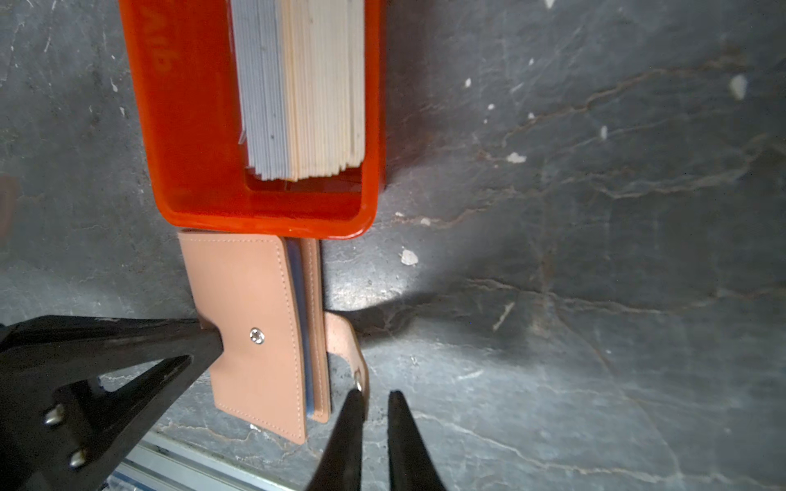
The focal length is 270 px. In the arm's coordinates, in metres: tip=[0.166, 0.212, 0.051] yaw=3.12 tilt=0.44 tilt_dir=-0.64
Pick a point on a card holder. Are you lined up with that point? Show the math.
Card holder: pixel (238, 268)
Spot straight below the gripper: (404, 339)
Offset right in the image ~ -0.079 m
Offset up in the image ~ 0.030 m
Image right, in the arm's axes = (cos(yaw), sin(yaw)) = (cos(3.12), sin(3.12)) = (-1.000, 0.022)
Image up, in the arm's axes = (-sin(yaw), cos(yaw)) = (-0.022, -1.000)
Move = offset right * image right + offset up * image up = -0.079 * (-1.000, 0.022) + 0.030 * (-0.022, -1.000) = (0.078, -0.032) m
Target = tip + move = (0.166, 0.212) + (0.078, -0.032) = (0.244, 0.180) m
Distance to move = sqrt(0.078**2 + (-0.032)**2) = 0.084 m
Lined up (within 0.02 m)? 0.084 >= 0.02, so no
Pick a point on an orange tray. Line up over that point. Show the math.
Orange tray: pixel (208, 193)
Spot straight below the gripper: (404, 339)
Offset right in the image ~ -0.085 m
Offset up in the image ~ 0.064 m
Image right, in the arm's axes = (cos(yaw), sin(yaw)) = (cos(3.12), sin(3.12)) = (-1.000, 0.022)
Image up, in the arm's axes = (-sin(yaw), cos(yaw)) = (-0.022, -1.000)
Move = offset right * image right + offset up * image up = -0.085 * (-1.000, 0.022) + 0.064 * (-0.022, -1.000) = (0.084, -0.066) m
Target = tip + move = (0.166, 0.212) + (0.084, -0.066) = (0.250, 0.146) m
Distance to move = sqrt(0.084**2 + (-0.066)**2) = 0.107 m
Already lined up (within 0.02 m)? 0.107 >= 0.02, so no
